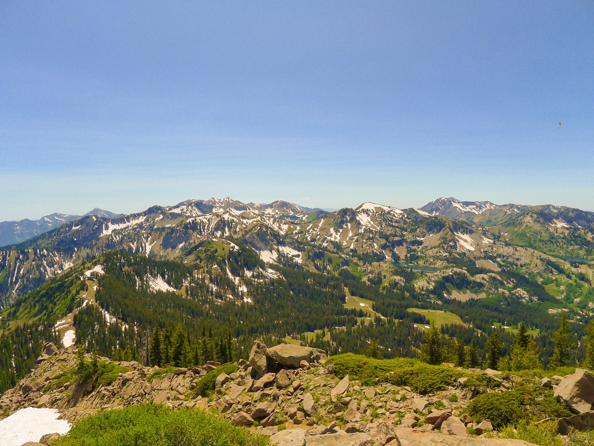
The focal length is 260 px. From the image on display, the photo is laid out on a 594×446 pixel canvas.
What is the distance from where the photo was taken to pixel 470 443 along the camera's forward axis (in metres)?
16.1

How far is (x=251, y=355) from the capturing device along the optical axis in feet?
130

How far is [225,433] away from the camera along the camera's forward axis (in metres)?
19.3

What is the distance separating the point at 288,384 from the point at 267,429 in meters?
8.54

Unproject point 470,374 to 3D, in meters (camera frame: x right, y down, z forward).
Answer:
(17.86, 15.56, 26.58)

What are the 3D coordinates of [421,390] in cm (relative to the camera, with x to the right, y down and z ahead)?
(1264, 1696, 2622)

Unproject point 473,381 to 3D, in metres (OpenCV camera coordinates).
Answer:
(16.96, 15.21, 24.75)

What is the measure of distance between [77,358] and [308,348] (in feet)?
164

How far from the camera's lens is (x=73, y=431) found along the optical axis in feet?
78.8

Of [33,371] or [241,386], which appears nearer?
[241,386]

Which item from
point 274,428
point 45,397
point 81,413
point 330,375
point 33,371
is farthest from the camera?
point 33,371

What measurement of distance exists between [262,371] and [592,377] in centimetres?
3349

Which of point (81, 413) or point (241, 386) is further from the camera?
point (81, 413)

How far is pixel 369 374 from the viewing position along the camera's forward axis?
30281 mm

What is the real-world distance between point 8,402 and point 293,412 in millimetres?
71932

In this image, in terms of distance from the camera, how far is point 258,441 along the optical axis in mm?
19078

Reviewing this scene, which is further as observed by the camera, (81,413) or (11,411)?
(11,411)

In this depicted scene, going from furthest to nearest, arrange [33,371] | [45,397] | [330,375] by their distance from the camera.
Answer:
[33,371], [45,397], [330,375]

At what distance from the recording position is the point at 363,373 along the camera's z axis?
31016mm

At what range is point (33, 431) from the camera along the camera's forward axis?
43.3 m

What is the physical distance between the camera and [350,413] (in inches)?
974

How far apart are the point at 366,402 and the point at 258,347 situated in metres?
19.6

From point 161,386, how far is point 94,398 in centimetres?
1679
